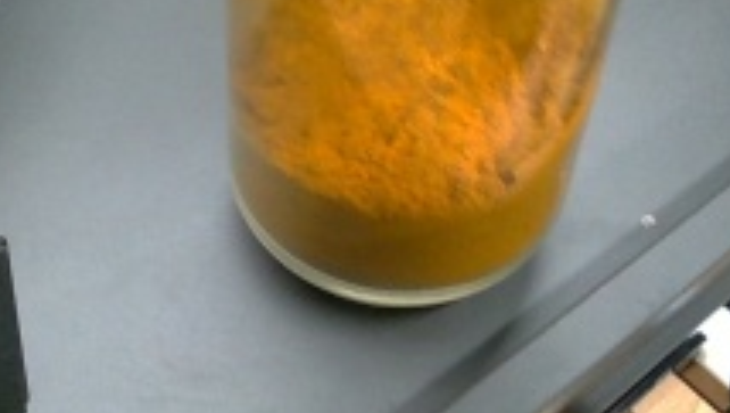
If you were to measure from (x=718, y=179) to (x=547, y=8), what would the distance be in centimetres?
9.5

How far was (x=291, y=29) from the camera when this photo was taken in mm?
117

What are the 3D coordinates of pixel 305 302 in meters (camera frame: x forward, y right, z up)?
(0.161, -0.013, -0.021)

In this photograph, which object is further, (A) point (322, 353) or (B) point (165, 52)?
(B) point (165, 52)

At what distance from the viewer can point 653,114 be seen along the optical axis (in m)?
0.20

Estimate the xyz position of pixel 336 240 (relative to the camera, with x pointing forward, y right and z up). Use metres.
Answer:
(0.140, -0.006, -0.007)

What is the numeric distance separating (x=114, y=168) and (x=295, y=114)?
7.2cm

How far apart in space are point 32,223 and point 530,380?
11.7 cm

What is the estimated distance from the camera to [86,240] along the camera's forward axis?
167mm

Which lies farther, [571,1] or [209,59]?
[209,59]

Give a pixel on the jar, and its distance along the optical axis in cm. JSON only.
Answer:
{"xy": [431, 52], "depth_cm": 11.4}

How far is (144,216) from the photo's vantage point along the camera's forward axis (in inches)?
6.74

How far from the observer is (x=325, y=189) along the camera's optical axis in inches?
5.23

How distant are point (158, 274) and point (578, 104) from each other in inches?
3.72

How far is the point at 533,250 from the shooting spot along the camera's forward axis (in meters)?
0.16

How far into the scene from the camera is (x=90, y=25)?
0.21 m

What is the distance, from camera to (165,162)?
0.18 metres

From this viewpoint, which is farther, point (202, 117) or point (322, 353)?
point (202, 117)
